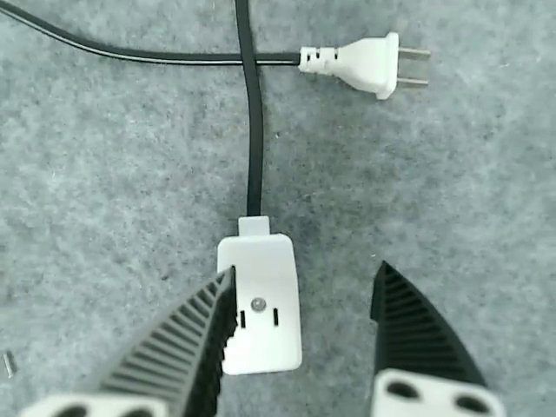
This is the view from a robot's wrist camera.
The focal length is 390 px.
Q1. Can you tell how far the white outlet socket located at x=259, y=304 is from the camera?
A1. 14.1 cm.

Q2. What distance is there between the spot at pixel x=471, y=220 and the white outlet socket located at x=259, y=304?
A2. 9.9 cm.

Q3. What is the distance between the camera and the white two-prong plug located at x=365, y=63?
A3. 15.6 cm.

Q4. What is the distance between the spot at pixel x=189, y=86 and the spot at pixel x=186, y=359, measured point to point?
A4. 11.5 cm.

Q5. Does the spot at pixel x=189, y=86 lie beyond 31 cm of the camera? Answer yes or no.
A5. No.

